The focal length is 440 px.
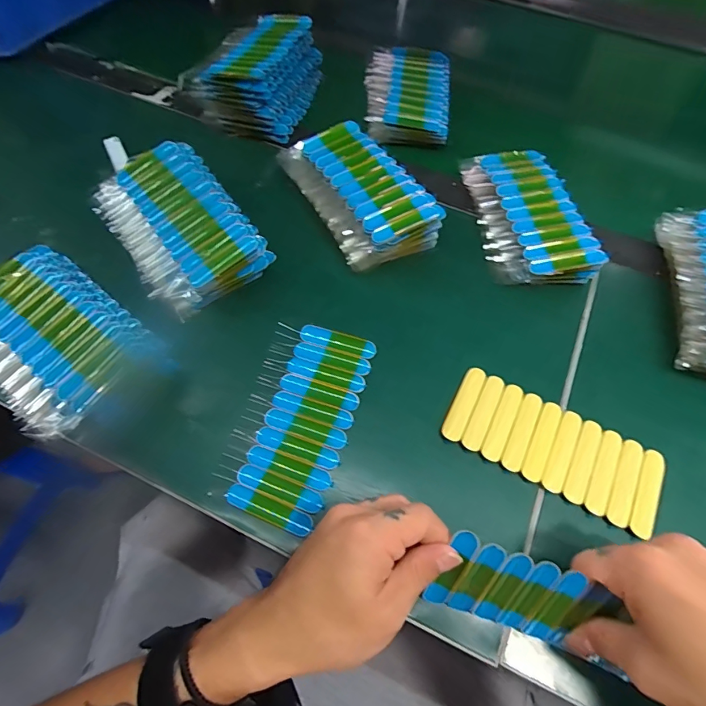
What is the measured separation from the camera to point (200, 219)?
36.9cm

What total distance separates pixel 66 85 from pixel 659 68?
1914 mm

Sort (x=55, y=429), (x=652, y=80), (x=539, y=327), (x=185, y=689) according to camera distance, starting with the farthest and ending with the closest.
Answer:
1. (x=652, y=80)
2. (x=539, y=327)
3. (x=55, y=429)
4. (x=185, y=689)

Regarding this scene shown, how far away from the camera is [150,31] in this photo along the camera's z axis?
0.72 m

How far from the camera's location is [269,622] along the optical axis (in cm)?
22.7

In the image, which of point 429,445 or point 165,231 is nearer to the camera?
point 429,445

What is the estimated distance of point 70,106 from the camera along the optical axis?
0.56 meters

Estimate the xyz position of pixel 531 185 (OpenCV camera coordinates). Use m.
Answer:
(0.170, -0.159, 0.415)

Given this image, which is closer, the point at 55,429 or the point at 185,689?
the point at 185,689

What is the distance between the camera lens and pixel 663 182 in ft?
5.56

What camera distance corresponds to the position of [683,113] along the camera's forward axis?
159.1 centimetres

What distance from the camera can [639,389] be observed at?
34.7cm

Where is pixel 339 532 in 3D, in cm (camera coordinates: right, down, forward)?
(-0.7, 9.6, 23.5)

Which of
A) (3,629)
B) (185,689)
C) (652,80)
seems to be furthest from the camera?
(652,80)

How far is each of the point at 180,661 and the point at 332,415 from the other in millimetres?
170

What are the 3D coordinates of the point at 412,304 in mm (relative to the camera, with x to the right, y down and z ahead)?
(52, -42, 381)

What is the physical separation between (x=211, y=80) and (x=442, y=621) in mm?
515

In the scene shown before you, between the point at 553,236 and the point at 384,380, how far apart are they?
0.20m

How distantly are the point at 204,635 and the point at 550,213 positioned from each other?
419 mm

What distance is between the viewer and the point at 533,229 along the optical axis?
0.39m

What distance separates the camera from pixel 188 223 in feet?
1.23

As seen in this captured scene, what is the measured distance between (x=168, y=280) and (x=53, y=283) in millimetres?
85

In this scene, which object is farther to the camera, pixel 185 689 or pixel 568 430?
pixel 568 430
